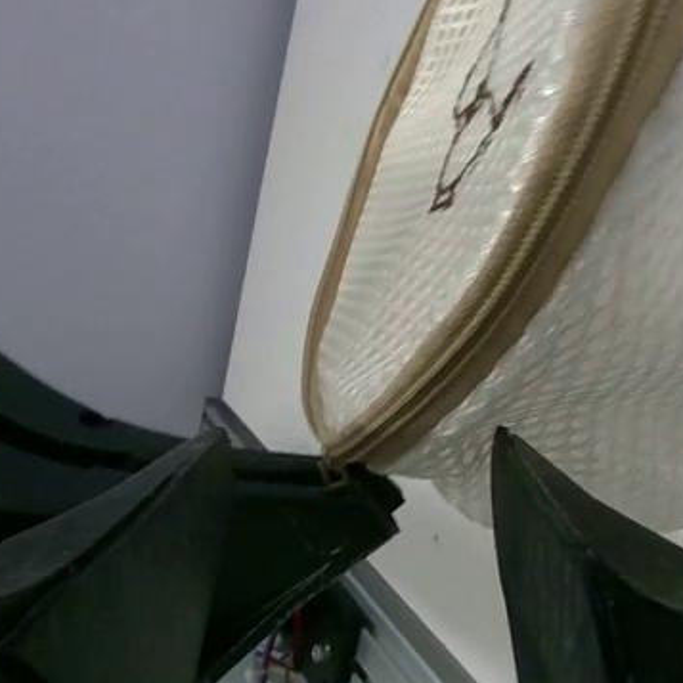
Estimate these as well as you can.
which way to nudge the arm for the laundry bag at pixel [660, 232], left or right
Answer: Right.
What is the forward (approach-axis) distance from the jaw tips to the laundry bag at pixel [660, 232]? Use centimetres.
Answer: 1.5 cm from the fingertips.
